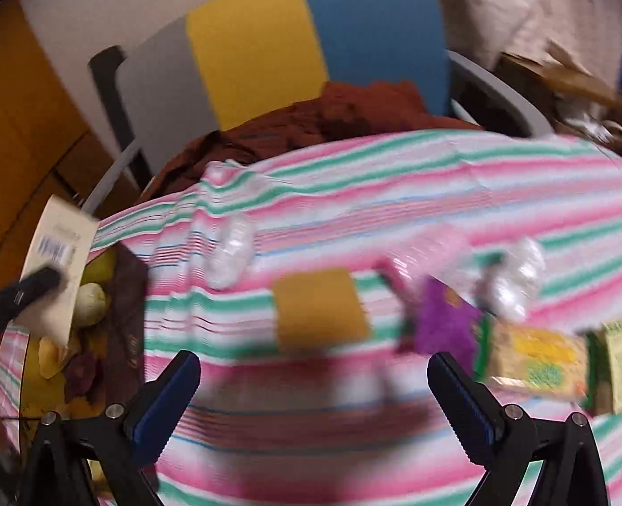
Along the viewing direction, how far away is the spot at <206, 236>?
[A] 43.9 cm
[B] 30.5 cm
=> [B]
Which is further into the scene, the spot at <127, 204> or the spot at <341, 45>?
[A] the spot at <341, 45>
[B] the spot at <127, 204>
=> [B]
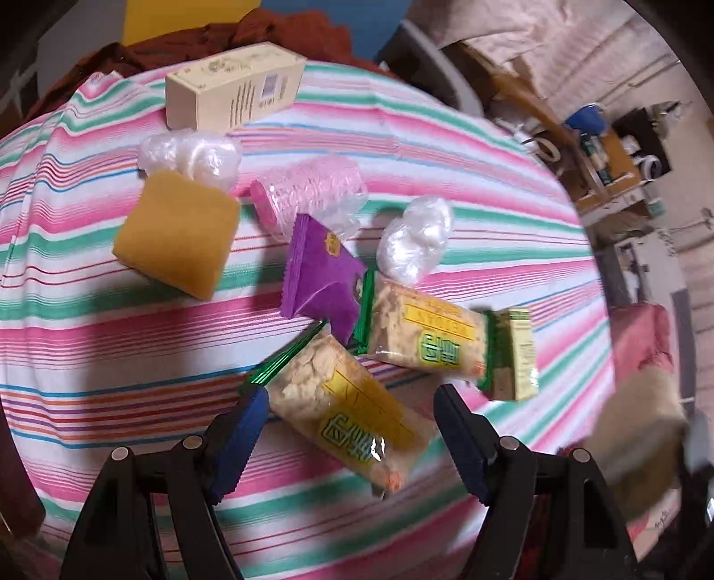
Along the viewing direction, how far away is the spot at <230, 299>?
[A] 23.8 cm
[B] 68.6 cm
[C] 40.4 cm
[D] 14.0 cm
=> [D]
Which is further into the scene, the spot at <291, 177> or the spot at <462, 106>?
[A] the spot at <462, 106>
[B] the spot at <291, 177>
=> [A]
